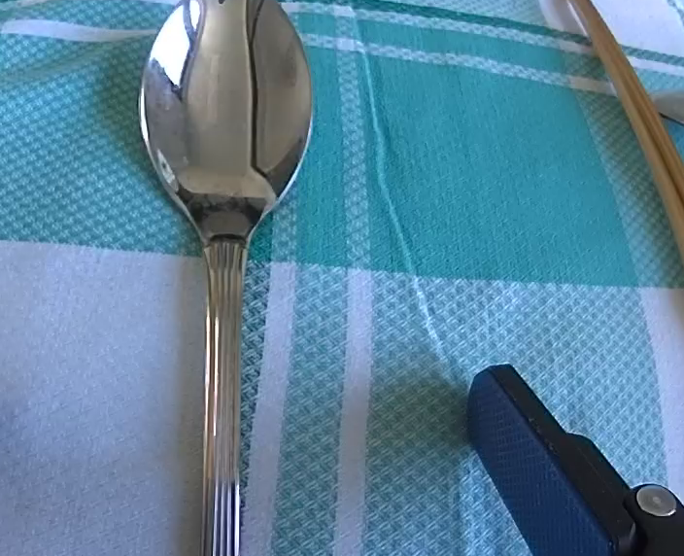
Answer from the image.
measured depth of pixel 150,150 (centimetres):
12.7
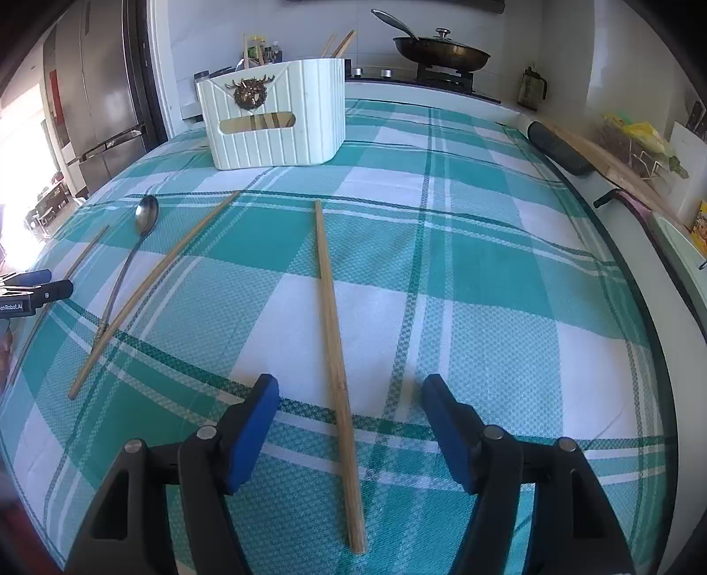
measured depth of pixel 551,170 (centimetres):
30.0
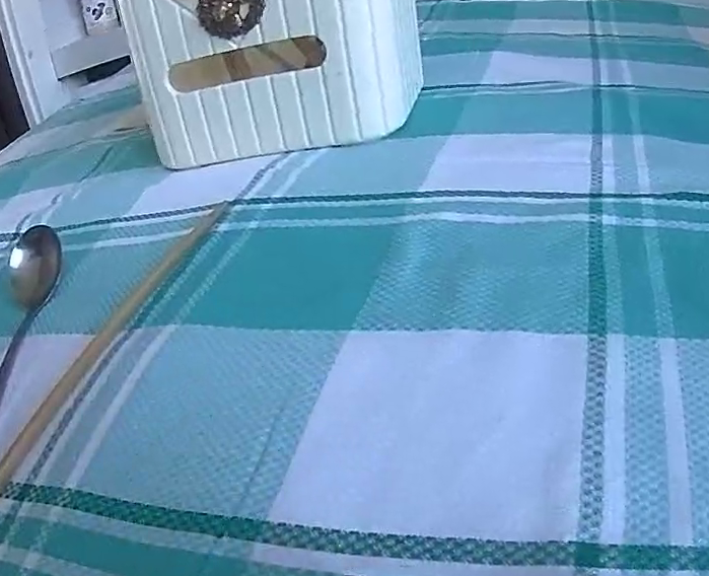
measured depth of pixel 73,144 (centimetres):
52.1
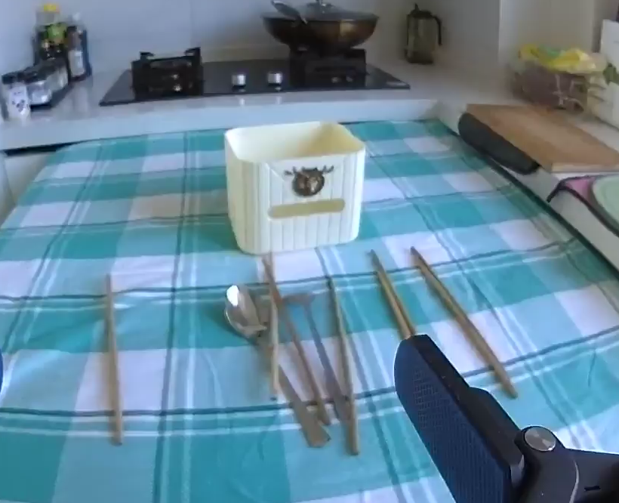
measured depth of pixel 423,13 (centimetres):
131.2
